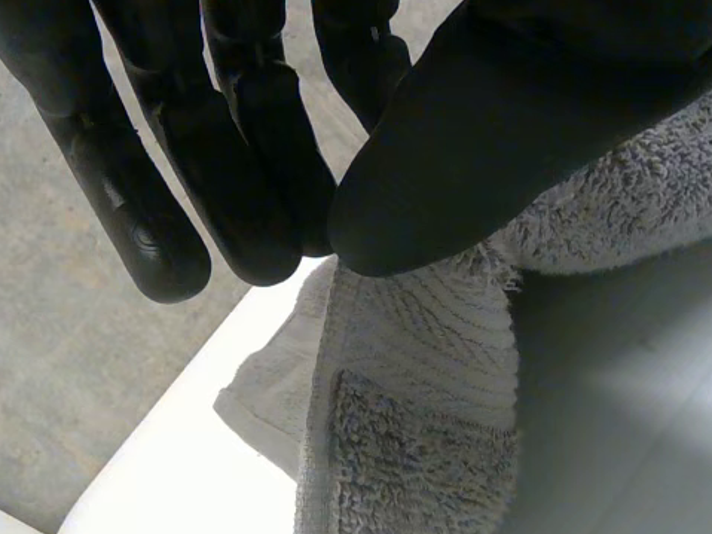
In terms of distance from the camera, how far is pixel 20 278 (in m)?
0.586

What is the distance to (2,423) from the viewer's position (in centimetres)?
59.3

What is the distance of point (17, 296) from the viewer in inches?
23.08

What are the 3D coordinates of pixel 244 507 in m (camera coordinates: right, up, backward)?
(-0.070, -0.151, -0.356)

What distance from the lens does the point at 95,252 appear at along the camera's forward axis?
610 mm

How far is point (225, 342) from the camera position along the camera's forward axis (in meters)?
0.612

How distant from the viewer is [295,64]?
665 mm

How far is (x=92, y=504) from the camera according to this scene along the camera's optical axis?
57.2 cm

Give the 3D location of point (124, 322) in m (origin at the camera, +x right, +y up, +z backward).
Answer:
(-0.255, -0.060, -0.627)

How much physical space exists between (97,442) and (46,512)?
0.093m

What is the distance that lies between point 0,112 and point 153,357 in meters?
0.294

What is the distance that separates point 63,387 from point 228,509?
1.106 ft

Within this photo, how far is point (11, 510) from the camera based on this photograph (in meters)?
0.602

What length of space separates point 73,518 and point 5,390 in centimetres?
15.4

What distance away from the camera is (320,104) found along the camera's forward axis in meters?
0.680

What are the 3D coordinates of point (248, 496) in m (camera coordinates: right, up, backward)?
(-0.068, -0.147, -0.364)

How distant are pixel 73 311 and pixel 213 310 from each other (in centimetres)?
14.8
